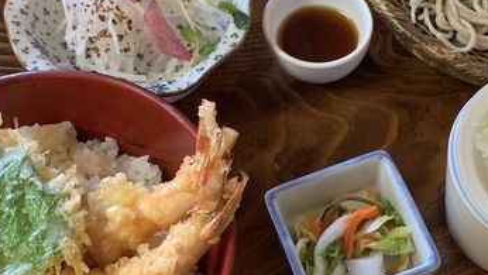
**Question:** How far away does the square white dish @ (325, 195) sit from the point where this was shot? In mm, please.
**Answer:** 434 millimetres

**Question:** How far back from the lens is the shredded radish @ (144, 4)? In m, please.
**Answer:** 0.457 metres

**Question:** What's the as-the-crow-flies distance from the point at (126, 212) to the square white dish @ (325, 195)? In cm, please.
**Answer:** 10.2 centimetres

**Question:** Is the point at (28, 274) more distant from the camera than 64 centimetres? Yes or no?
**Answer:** no

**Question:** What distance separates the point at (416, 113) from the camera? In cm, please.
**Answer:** 47.0 centimetres

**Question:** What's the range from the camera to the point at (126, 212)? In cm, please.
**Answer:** 36.3 centimetres

